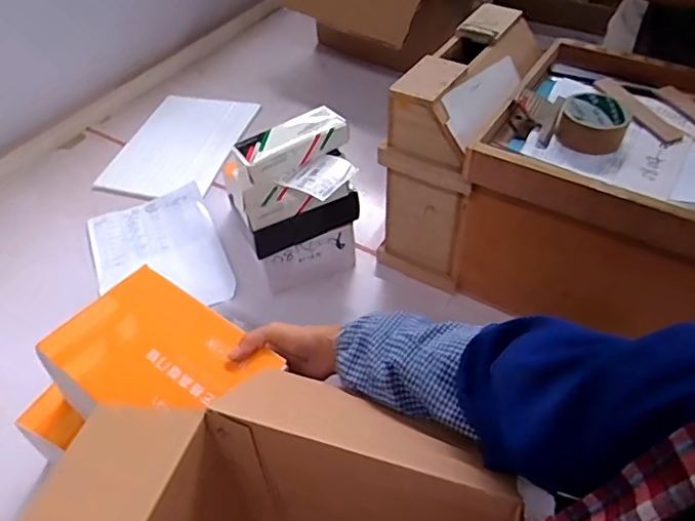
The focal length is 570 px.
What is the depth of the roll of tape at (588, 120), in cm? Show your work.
Endpoints: (555, 122), (630, 122)
Real span ≈ 9.4 cm
Span in pixels = 630 − 555 = 75 px
Distance from the camera = focal length × real span ÷ span in pixels = 570 × 9.4 ÷ 75 = 71.4 cm
